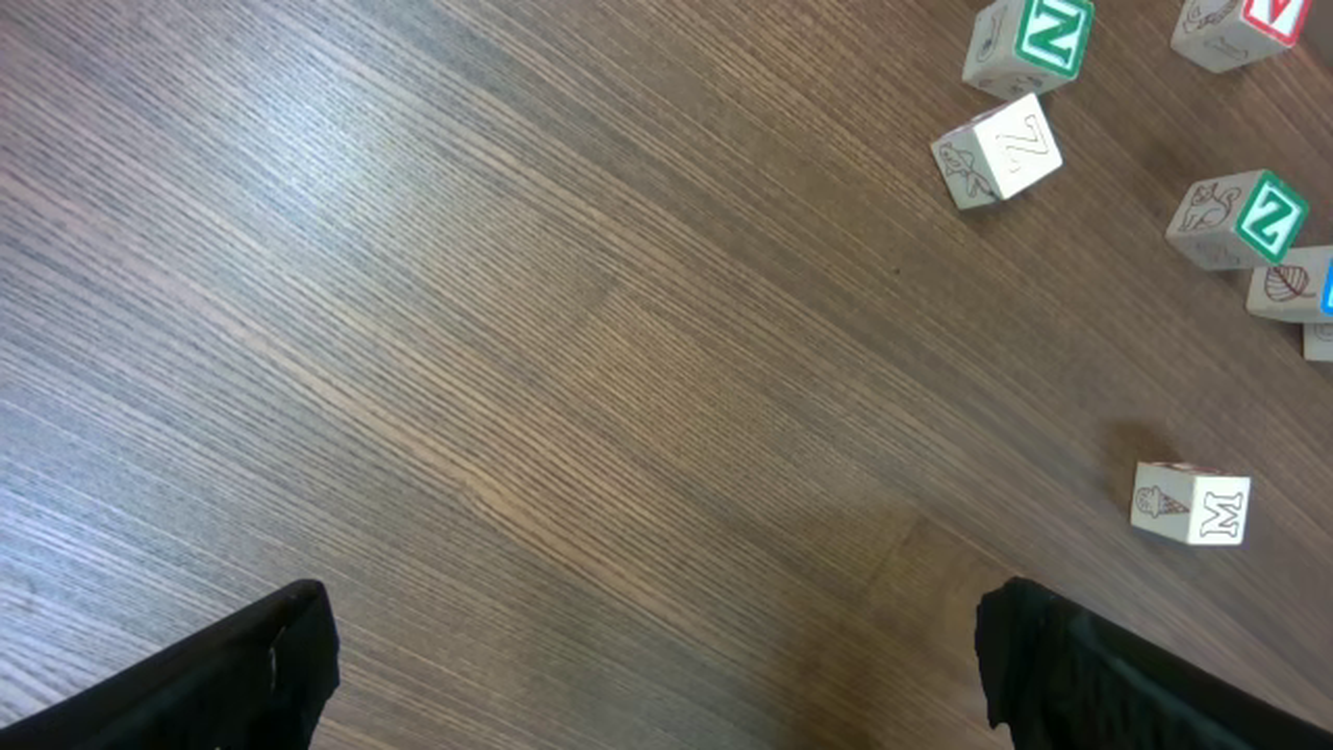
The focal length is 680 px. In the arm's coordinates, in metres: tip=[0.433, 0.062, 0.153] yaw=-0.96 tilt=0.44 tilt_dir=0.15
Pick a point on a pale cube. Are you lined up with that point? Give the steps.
Pale cube: pixel (1192, 498)
Spot straight below the gripper: (575, 438)
Error right in the picture ≈ 0.258 m
Error up in the picture ≈ -0.028 m
Picture right, in the arm's axes = (cos(yaw), sin(yaw)) = (cos(-0.96), sin(-0.96)) = (0.574, -0.819)
Picture up, in the arm's axes = (-sin(yaw), cos(yaw)) = (0.819, 0.574)
Move = error right × picture right + error up × picture up = 0.258 × (0.574, -0.819) + (-0.028) × (0.819, 0.574) = (0.125, -0.227) m
New position = tip + move = (0.433, 0.062) + (0.125, -0.227) = (0.558, -0.165) m
Distance to move = √(0.125² + (-0.227)²) = 0.259 m
Lined up (within 0.02 m)? 0.259 ≥ 0.02, so no
